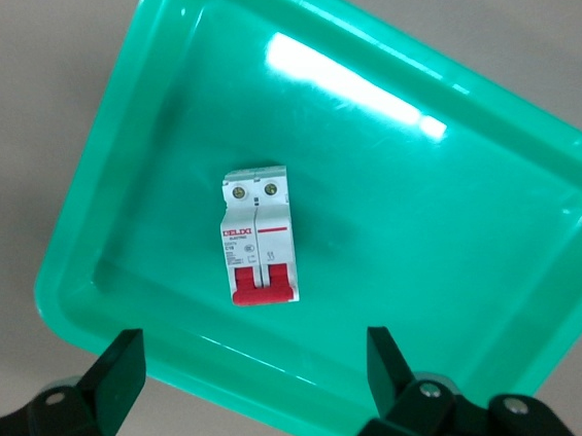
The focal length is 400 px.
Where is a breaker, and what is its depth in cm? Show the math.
Position in the image: (257, 230)
Edge pixels: (250, 170), (264, 304)
Apparent span = sqrt((264 - 250)**2 + (304 - 170)**2) = 135 px
True span ~ 7.5 cm
Distance = focal length * true span / apparent span = 400 * 7.5 / 135 = 22.2 cm
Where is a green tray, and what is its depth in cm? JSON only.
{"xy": [449, 205], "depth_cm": 26.3}
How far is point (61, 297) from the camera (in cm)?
25.8
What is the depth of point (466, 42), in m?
0.239
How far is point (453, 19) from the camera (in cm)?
23.5
